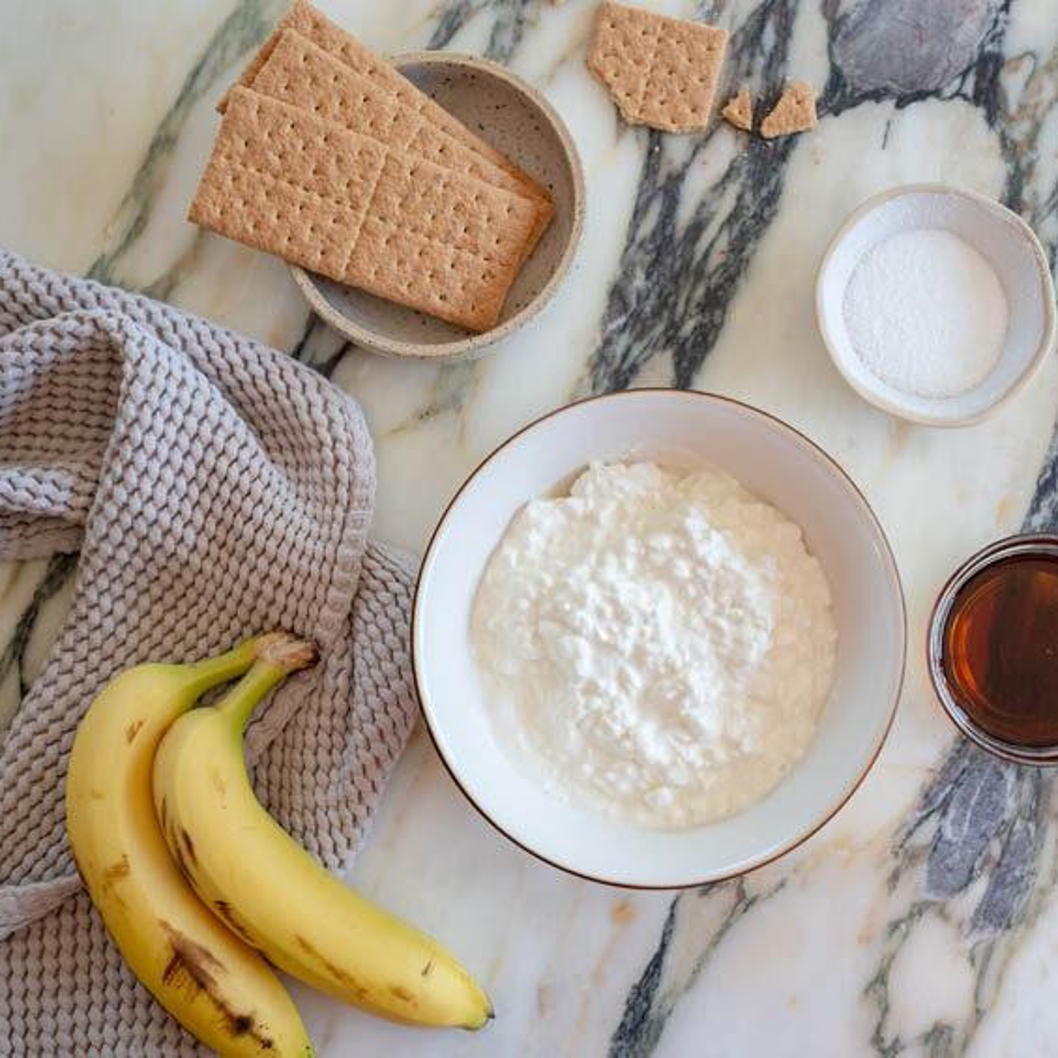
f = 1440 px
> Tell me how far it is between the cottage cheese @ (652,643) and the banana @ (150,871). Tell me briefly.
Estimated: 19.7 cm.
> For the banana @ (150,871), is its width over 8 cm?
no
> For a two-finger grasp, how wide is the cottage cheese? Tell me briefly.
About 13.4 cm across.
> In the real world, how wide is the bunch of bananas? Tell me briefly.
Close to 12.5 cm.
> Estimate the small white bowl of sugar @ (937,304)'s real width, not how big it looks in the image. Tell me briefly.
Somewhere near 9.4 cm.
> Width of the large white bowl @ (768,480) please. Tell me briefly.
roughly 18.3 cm
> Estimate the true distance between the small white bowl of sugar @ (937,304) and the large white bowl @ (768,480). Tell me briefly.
Best guess: 10.0 cm.
